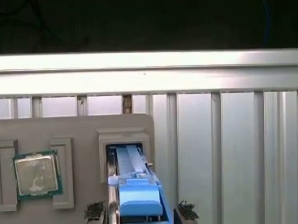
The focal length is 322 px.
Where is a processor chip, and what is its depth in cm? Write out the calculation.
Pixel: (37, 174)
Opposite edges: (34, 153), (41, 196)
Size in the image = sqrt((41 - 34)**2 + (196 - 153)**2) = 44 px
Real size ~ 3.6 cm
Depth = focal length * real size / size in the image = 322 * 3.6 / 44 = 26.3 cm
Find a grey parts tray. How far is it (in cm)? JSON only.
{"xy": [79, 134], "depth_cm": 27.7}
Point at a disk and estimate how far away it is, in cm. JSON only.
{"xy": [141, 223], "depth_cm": 12.9}
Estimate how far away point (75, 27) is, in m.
1.11
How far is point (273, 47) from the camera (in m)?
1.14
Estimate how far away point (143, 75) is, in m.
0.29
